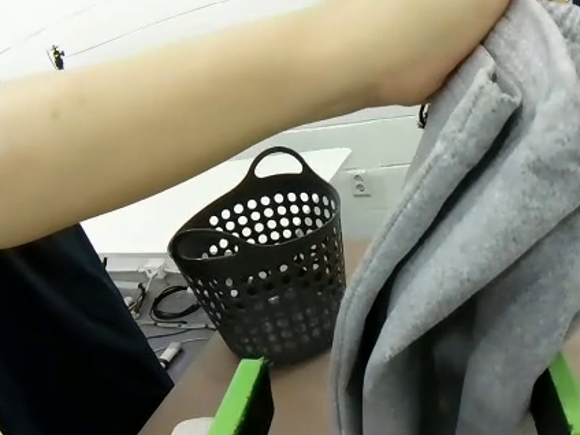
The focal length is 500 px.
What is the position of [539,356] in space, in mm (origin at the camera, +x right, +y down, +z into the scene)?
(63, 36, 111)

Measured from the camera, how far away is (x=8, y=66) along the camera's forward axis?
2.45 m

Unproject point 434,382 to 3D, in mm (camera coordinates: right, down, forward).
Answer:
(41, 48, 134)

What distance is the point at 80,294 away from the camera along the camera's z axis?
2.025ft

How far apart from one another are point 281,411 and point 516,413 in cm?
52.6

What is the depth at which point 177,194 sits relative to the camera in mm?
1457

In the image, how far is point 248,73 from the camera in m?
0.18

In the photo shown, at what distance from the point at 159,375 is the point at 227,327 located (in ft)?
0.64

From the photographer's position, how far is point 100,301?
657mm

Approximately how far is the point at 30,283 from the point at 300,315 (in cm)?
34.6

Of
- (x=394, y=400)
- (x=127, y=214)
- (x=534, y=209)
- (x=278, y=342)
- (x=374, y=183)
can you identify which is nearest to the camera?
(x=534, y=209)

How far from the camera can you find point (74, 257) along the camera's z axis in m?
0.62

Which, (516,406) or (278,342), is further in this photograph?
(278,342)

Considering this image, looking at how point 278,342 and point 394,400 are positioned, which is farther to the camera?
point 278,342

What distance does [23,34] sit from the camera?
2.29 m

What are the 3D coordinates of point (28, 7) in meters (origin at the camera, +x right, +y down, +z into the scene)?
(-1.392, -1.088, 2.187)

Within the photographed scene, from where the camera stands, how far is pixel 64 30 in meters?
2.17

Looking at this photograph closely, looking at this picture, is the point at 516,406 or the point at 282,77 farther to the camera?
the point at 282,77

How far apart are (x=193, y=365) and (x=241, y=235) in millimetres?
221

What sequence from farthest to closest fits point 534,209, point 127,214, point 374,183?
point 374,183 > point 127,214 > point 534,209

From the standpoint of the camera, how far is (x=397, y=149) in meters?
1.85

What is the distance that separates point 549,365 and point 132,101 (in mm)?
173

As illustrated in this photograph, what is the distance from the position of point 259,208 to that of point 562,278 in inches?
28.46
